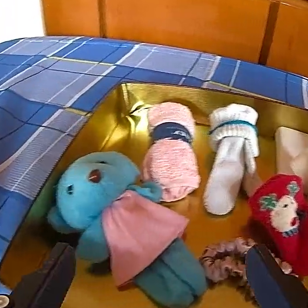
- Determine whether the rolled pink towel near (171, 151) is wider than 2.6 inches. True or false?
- False.
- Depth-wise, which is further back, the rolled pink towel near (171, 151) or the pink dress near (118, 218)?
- The rolled pink towel.
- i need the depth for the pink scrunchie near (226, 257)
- 7.8 inches.
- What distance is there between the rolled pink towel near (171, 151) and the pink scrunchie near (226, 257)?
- 4.2 inches.
